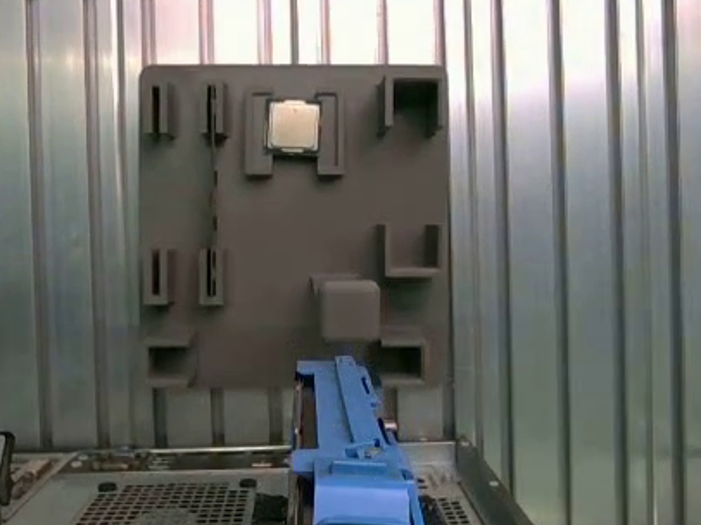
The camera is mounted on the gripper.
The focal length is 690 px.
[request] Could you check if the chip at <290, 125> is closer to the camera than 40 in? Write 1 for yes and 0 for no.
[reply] 1
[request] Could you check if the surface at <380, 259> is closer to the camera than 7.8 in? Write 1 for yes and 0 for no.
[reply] 0
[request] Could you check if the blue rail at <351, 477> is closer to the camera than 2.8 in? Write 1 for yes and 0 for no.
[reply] 0
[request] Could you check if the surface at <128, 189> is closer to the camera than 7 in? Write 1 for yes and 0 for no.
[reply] 0
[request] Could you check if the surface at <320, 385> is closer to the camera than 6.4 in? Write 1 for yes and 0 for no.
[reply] 0
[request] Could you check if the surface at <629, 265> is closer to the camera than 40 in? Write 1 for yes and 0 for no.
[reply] 1
